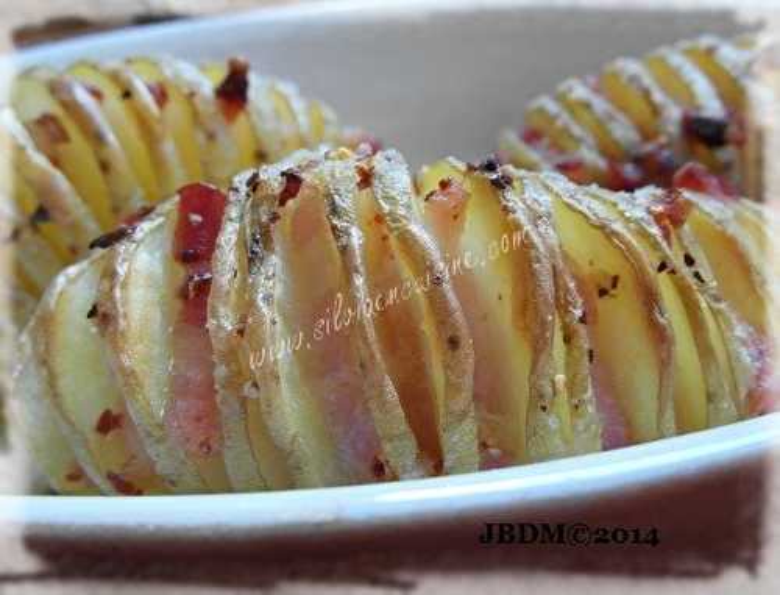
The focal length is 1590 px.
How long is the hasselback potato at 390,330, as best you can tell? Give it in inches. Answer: 4.1
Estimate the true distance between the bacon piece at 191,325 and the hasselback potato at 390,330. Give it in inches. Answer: 1.1
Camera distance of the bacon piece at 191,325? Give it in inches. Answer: 8.7
